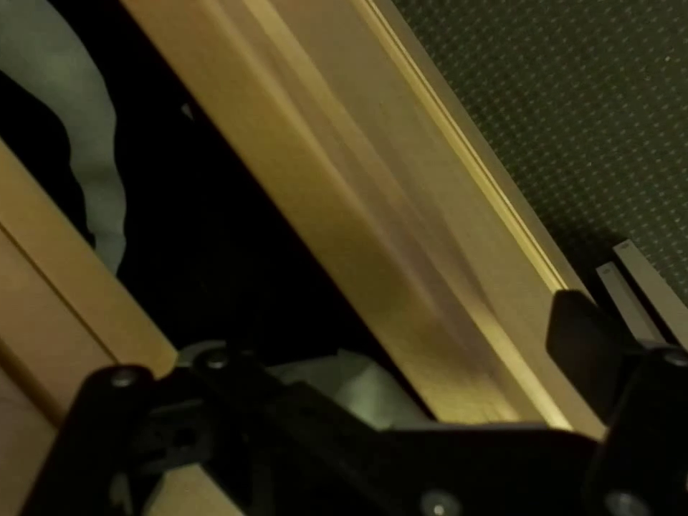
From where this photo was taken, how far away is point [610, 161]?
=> 106.0 centimetres
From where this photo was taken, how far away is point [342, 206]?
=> 13.0 centimetres
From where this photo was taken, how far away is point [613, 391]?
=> 13.3 centimetres
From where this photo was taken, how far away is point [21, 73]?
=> 17.7 centimetres
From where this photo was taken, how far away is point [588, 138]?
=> 105.3 centimetres
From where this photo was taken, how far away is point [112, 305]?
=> 13.7 centimetres
